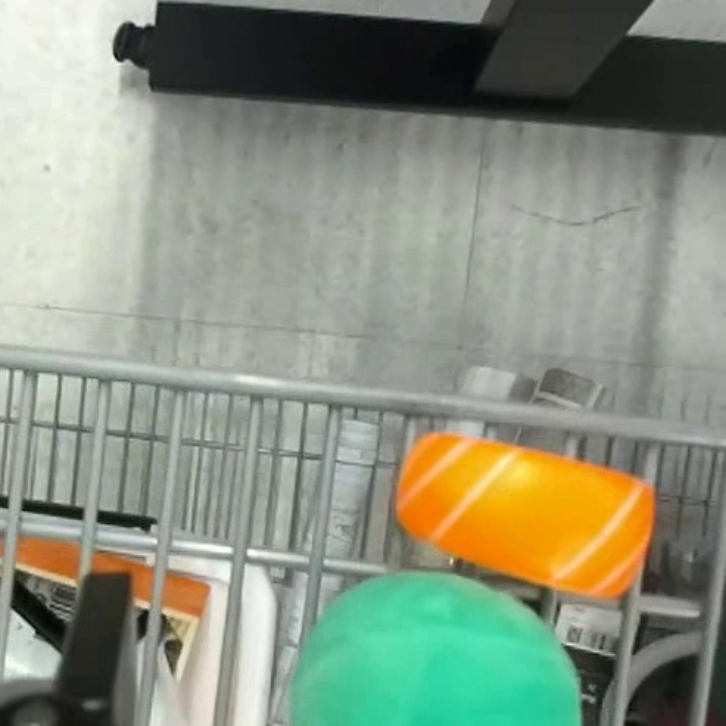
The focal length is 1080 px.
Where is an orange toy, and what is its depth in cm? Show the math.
Pixel: (530, 513)
Endpoints: (399, 478), (647, 547)
Apparent size = √((647 - 399)² + (547 - 478)²) = 257 px
Real size ≈ 5.8 cm
Distance from the camera = focal length · real size / apparent size = 1080 · 5.8 / 257 = 24.4 cm
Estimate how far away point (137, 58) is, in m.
0.936
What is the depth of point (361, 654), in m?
0.229
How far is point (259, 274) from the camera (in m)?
0.995
